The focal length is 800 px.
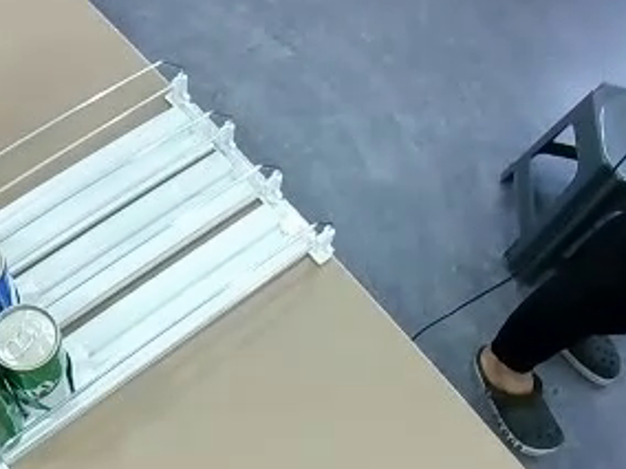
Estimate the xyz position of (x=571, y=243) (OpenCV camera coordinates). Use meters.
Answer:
(0.584, 0.013, 1.725)

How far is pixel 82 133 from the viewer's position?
78.4cm

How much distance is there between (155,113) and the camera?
31.92 inches

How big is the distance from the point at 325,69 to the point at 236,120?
0.956 feet

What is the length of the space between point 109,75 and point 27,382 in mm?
397

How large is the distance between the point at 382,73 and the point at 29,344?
1669mm

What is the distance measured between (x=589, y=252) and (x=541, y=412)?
21.58 inches

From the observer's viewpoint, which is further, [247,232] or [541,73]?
[541,73]

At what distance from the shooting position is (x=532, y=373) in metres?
1.639

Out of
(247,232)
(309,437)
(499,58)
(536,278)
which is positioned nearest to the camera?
(309,437)

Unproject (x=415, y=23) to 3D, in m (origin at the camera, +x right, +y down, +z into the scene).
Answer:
(0.297, -0.600, 2.192)

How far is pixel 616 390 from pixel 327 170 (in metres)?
0.884

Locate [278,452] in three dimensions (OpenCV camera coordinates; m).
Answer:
(-0.028, 0.188, 0.668)

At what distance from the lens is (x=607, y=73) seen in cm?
227.5

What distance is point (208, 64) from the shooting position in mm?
1979

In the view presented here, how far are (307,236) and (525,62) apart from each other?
5.430 ft

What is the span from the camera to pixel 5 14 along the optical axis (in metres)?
0.845

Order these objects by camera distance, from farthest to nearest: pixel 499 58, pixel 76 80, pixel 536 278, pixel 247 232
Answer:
pixel 499 58
pixel 536 278
pixel 76 80
pixel 247 232

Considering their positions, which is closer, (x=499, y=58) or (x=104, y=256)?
(x=104, y=256)

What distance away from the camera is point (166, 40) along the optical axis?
6.526 ft

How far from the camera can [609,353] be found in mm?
1750

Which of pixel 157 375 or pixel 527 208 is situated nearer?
pixel 157 375

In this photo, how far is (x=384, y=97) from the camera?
2043 mm
